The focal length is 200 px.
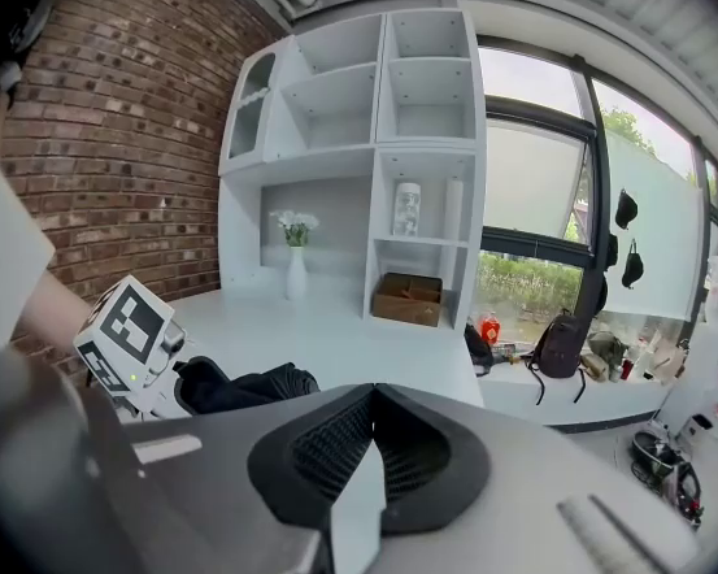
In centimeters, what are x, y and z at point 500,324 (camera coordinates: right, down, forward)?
(90.5, 23.9, 106.6)

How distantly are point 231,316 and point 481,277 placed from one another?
4.119 feet

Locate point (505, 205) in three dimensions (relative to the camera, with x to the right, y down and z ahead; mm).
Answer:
(825, -469, 896)

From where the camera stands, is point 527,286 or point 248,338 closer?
point 248,338

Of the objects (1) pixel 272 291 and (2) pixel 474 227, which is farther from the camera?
(1) pixel 272 291

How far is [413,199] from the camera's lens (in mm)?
486

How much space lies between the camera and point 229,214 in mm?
775

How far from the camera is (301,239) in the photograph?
0.690m

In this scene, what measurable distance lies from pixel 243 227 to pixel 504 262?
1.434 m

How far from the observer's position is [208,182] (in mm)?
748

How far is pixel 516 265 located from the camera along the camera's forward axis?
3.167 feet

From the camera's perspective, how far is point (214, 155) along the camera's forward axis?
73.2 cm

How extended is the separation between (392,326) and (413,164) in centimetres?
47.9

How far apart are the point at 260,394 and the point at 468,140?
0.631 meters

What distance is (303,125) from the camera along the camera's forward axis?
713 millimetres

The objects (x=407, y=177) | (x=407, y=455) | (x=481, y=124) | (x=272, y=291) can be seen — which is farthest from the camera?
(x=272, y=291)

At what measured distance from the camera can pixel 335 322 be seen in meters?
0.553
